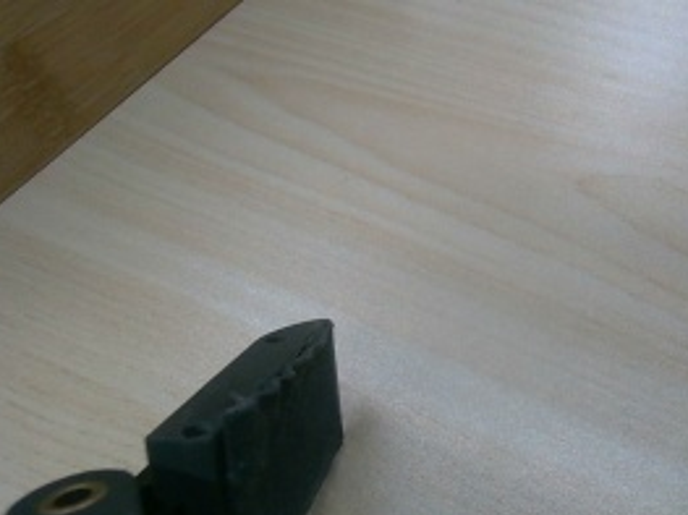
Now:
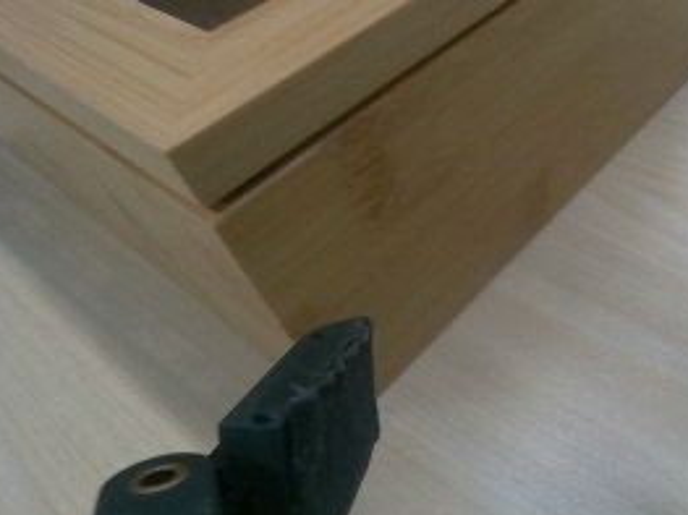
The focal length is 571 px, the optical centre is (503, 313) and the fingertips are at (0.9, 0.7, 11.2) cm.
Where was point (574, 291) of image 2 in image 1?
[105, 212]
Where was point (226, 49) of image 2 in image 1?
out of view
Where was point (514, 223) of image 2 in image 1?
out of view
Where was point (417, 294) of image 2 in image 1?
out of view
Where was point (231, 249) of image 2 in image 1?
out of view
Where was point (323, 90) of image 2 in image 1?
out of view
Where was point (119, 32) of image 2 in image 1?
out of view
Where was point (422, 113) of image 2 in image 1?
out of view
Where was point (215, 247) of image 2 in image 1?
out of view
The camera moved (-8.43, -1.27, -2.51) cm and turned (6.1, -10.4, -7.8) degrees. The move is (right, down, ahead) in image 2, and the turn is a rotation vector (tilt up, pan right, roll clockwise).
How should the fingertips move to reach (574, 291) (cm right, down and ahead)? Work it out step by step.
Same point in image 1: (105, 212)
Lens distortion: small
Corrected for the turn = (105, 212) rotated by (-6.1, 10.4, 7.8) degrees = (259, 240)
Disparity in x = 259 − 574 = -315 px
Pixels from centre = 259 − 503 = -244 px
Depth = (focal length × move right − pixels from centre × move ahead) / disparity = (571 × (-8.43) − (-244) × (-2.51)) / (-315) = (-4813.53 − 612.44) / (-315) = -5425.97 / (-315) = 17.2 cm
Right of the camera = (x − centre x) × depth / focal length = (574 − 503) × 17.2 / 571 = 2.1 cm
Down from the camera = (y − centre y) × depth / focal length = (291 − 313) × 17.2 / 571 = -0.7 cm
Offset = (right, down, depth) − fingertips = (2.1, -0.7, 17.2) − (0.9, 0.7, 11.2) = (1.2, -1.4, 6.0) cm
Between the fingers? no
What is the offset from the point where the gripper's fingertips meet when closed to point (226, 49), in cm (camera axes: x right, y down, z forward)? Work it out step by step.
Same point in image 1: out of view, so can't triangulate
Estimated depth ≈ 9.4 cm
Right of the camera = (x − centre x) × depth / focal length = (226 − 503) × 9.4 / 571 = -4.6 cm
Down from the camera = (y − centre y) × depth / focal length = (49 − 313) × 9.4 / 571 = -4.3 cm
Offset = (right, down, depth) − fingertips = (-4.6, -4.3, 9.4) − (0.9, 0.7, 11.2) = (-5.5, -5.0, -1.8) cm
Between the fingers? no
